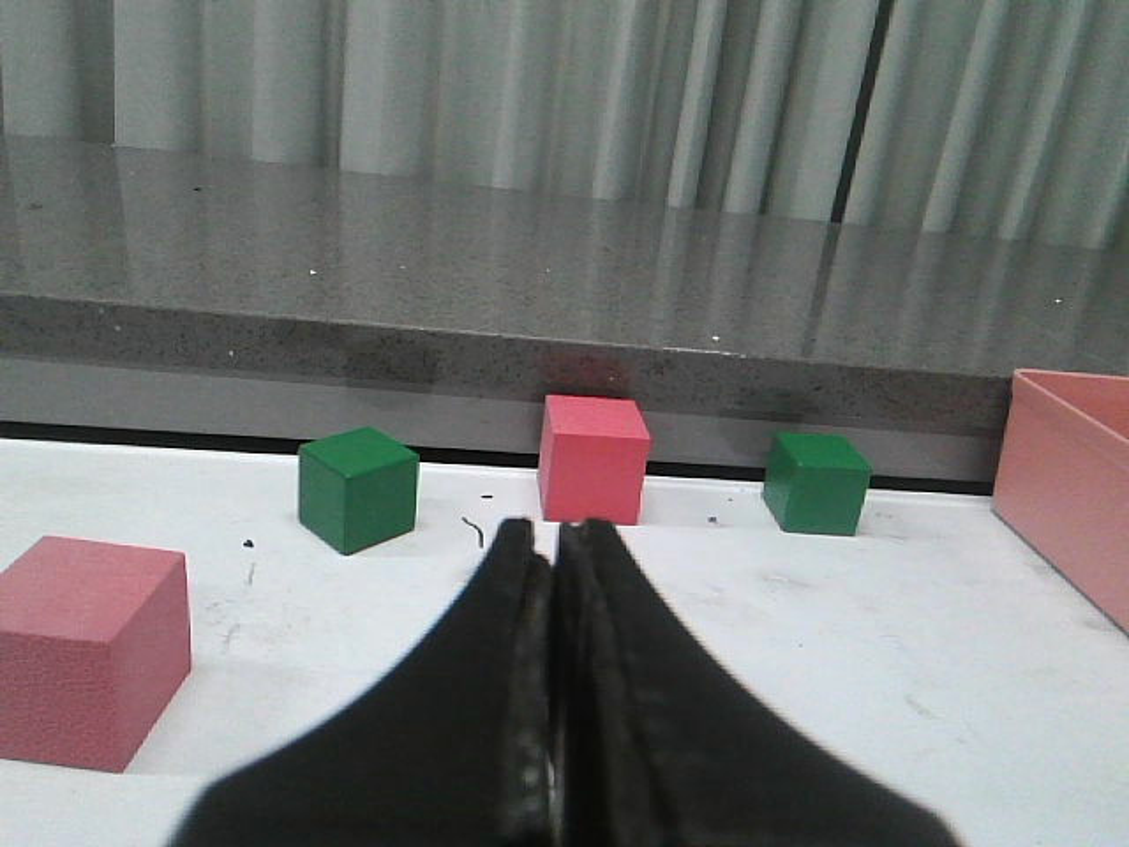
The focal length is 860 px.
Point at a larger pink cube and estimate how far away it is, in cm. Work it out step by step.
Pixel: (85, 644)
Opposite edges: (96, 540), (96, 768)
Apparent span = 768 - 540 = 228 px
True span: about 8.6 cm
Distance = focal length * true span / apparent span = 860 * 8.6 / 228 = 32.4 cm
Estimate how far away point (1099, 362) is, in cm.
65.8
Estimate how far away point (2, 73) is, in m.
1.037
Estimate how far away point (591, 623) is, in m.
0.093
